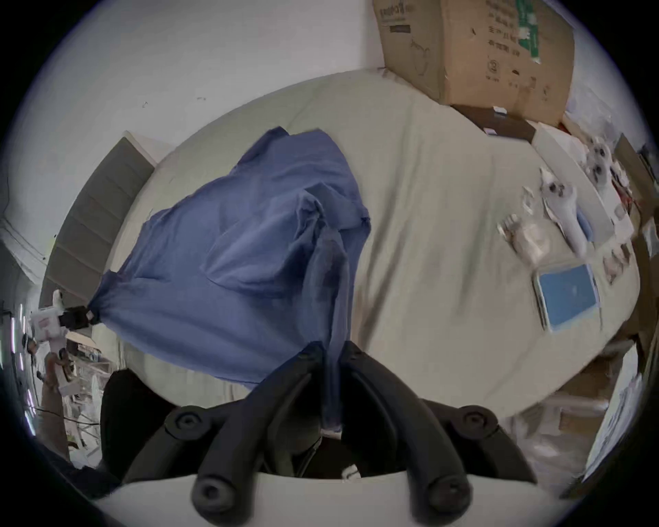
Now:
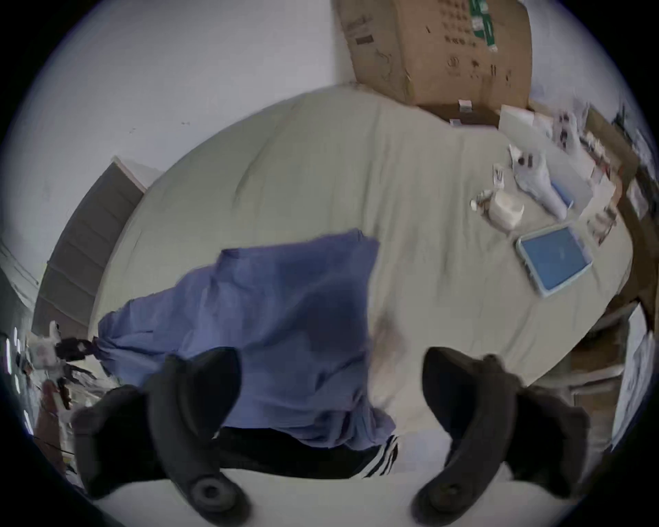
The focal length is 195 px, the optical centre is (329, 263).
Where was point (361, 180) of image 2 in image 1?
[390, 184]
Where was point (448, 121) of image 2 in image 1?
[482, 130]
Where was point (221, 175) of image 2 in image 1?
[239, 156]
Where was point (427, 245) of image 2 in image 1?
[450, 267]
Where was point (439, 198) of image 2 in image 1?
[467, 216]
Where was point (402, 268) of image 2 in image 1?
[422, 288]
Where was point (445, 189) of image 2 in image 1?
[474, 207]
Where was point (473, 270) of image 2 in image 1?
[489, 299]
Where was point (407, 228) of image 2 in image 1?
[432, 246]
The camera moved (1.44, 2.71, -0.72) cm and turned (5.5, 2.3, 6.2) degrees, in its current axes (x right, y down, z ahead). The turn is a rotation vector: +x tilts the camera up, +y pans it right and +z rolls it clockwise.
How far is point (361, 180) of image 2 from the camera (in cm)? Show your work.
Match in image 1: (390, 184)
Lens distortion: too large to triangulate
Depth by eye ~ 25.6 cm
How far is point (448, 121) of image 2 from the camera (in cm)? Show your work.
Match in image 1: (482, 130)
Lens distortion: too large to triangulate
Depth by eye ~ 30.6 cm
